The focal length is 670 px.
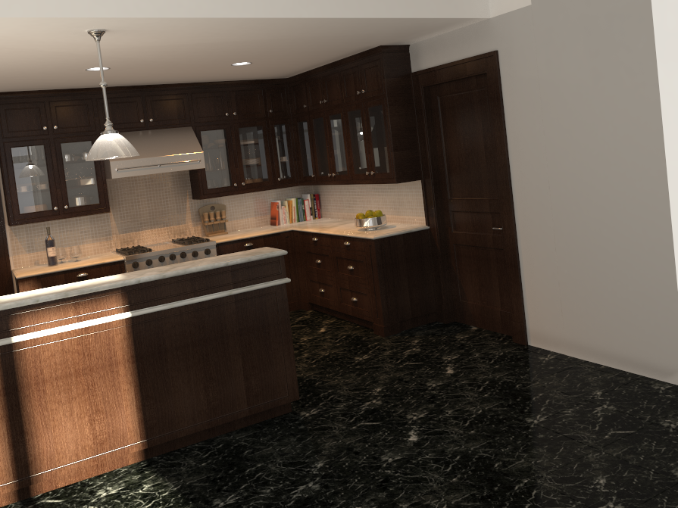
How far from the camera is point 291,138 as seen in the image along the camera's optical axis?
7645 millimetres

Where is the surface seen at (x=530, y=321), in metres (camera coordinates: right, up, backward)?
(1.50, -0.52, -5.30)

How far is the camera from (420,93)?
5947 millimetres

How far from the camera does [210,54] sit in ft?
17.5

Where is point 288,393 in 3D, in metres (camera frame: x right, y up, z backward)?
(-0.33, -0.90, -4.52)

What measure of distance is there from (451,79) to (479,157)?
2.34ft

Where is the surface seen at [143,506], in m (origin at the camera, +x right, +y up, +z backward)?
(-1.00, -1.28, -3.62)

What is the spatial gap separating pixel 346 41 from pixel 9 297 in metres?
3.17

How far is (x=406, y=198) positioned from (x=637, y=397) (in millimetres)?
2947

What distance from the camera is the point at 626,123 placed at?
13.7 ft

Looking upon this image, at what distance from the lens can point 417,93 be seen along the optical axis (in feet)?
19.7

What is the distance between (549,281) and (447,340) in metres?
1.11

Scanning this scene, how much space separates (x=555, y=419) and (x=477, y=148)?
7.98 ft

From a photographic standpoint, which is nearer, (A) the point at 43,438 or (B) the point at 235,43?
(A) the point at 43,438

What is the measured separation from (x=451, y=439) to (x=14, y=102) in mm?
5006

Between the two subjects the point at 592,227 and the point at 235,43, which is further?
the point at 235,43

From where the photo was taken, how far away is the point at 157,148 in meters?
6.72

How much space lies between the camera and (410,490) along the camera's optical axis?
3428mm

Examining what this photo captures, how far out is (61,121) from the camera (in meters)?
6.46

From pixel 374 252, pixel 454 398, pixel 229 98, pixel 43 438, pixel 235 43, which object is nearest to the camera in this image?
pixel 43 438

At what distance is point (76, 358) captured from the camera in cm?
386

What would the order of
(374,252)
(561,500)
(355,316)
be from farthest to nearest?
1. (355,316)
2. (374,252)
3. (561,500)

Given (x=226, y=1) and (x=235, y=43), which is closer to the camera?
(x=226, y=1)
